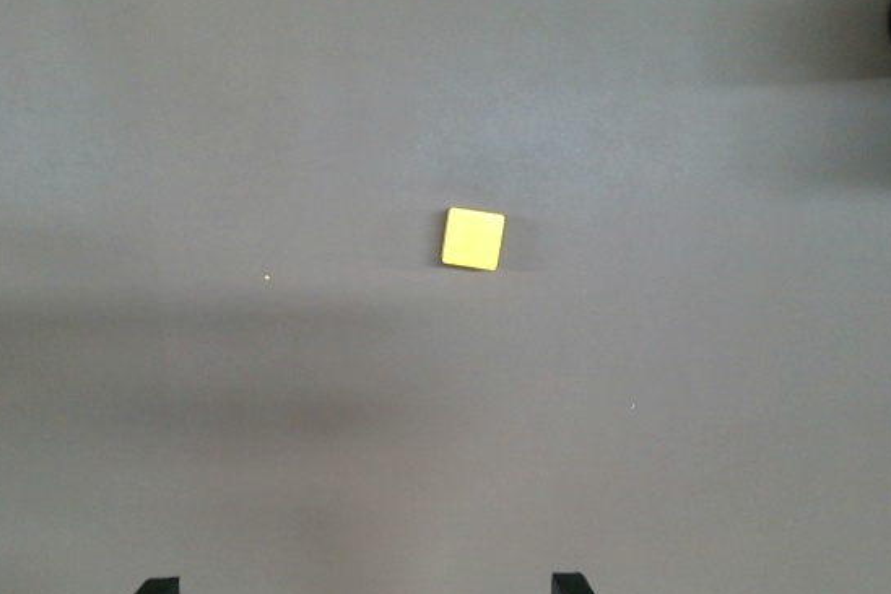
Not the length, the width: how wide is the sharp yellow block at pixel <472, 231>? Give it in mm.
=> 49 millimetres
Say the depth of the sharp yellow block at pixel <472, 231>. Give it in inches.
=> 22 inches
